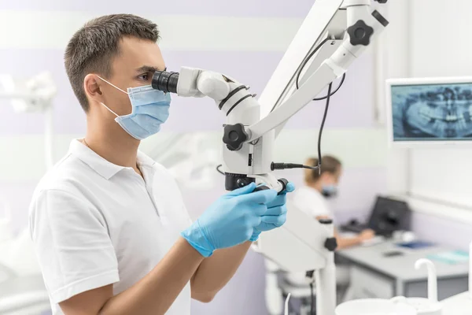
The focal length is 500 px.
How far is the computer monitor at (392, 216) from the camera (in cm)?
335.0
